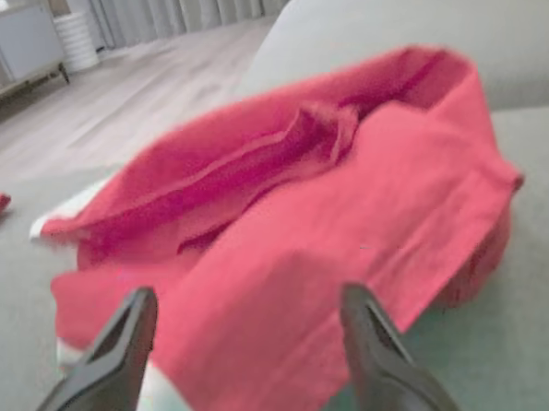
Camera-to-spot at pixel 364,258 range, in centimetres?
14.4 centimetres.
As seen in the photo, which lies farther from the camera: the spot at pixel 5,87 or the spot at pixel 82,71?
The spot at pixel 82,71.
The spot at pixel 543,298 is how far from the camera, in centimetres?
18.2 centimetres.
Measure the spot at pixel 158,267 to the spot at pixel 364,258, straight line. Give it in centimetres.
8.7 centimetres.
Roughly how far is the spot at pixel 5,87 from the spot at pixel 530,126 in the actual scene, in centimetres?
269.3 centimetres.
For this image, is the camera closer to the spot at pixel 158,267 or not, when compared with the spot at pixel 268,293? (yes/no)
No.
